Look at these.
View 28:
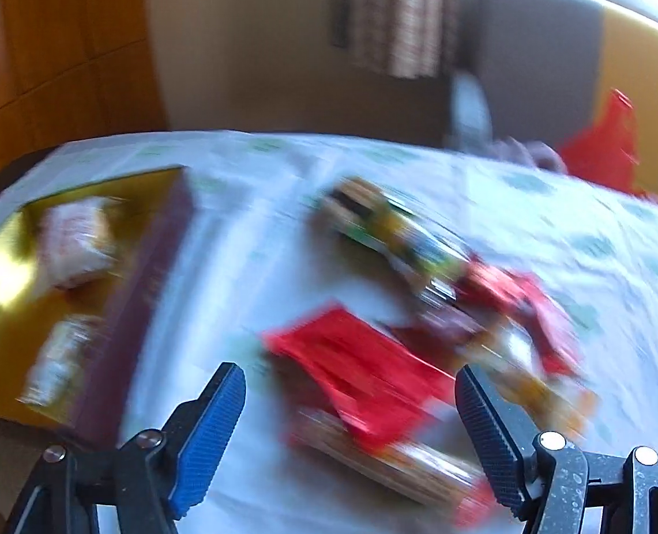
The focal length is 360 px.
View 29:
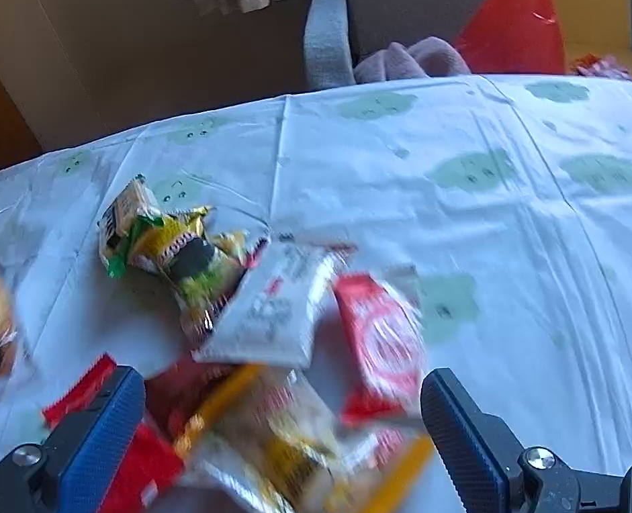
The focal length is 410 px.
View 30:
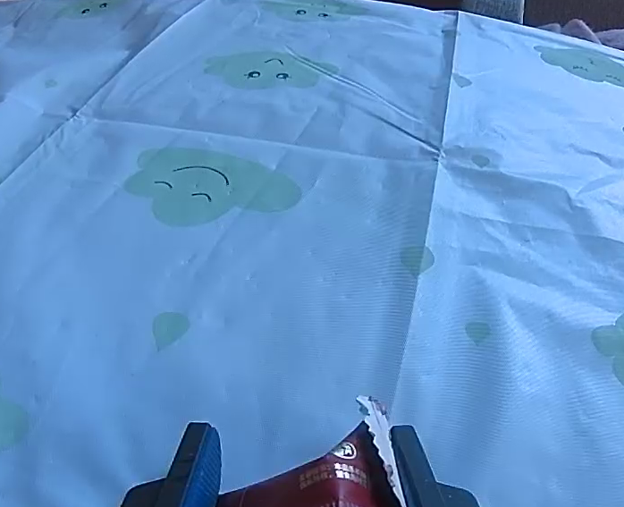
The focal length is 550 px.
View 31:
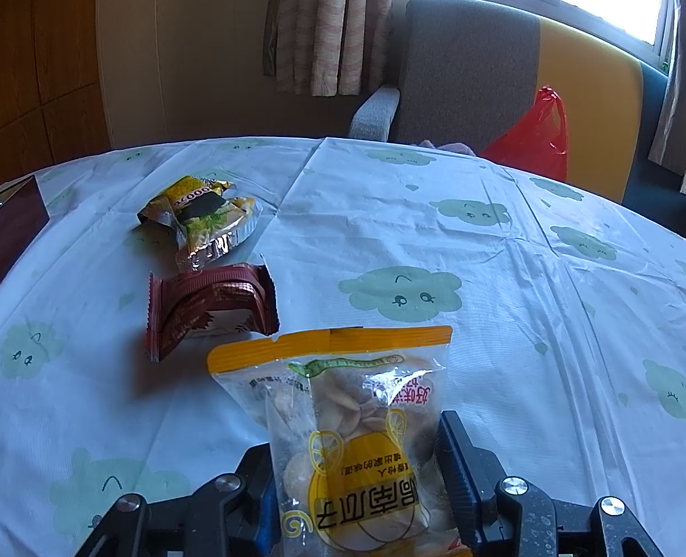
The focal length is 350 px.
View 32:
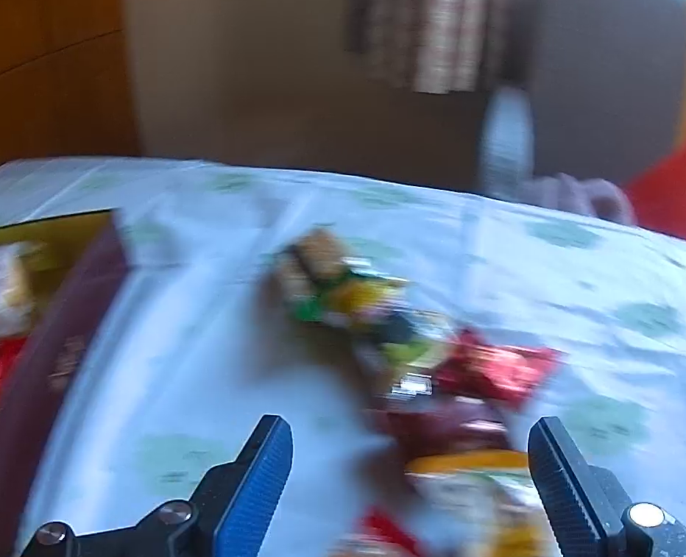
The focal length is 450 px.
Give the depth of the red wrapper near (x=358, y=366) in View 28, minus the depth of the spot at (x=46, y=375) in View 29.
-1.4 in
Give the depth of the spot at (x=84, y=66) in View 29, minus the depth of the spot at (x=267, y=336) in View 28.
41.0 in
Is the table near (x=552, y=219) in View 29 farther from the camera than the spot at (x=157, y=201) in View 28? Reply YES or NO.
NO
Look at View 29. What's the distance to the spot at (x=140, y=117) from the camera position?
~57.0 in
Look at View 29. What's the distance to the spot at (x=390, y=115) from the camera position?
~13.3 in
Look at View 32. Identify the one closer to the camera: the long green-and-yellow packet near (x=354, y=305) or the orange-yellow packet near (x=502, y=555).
the orange-yellow packet
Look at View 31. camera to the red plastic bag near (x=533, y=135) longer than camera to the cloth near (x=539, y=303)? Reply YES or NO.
YES
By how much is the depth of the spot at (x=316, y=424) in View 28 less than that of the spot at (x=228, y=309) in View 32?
5.7 in
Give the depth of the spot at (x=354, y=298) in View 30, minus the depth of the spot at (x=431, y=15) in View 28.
-25.9 in
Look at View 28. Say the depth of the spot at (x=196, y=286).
~10.7 in
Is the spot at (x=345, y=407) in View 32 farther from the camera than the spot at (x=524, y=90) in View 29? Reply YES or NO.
NO
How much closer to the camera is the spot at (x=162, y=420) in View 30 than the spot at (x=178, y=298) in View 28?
5.3 in
